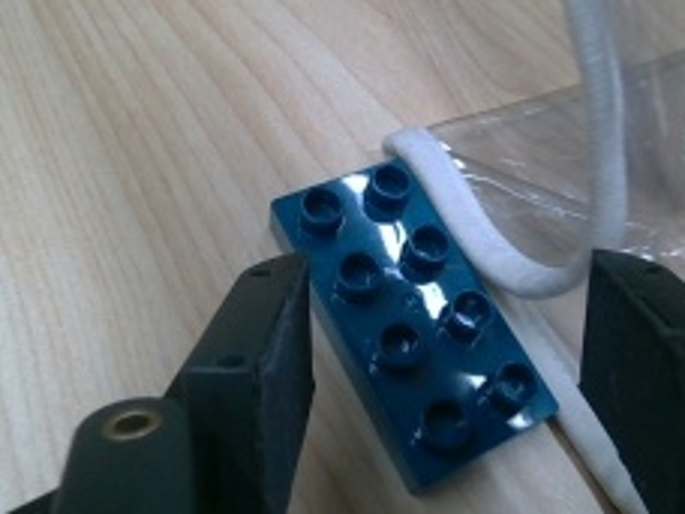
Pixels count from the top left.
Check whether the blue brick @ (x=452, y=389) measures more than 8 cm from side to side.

nope

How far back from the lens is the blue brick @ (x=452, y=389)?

12.1 cm

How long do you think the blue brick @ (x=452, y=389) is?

6.1 cm

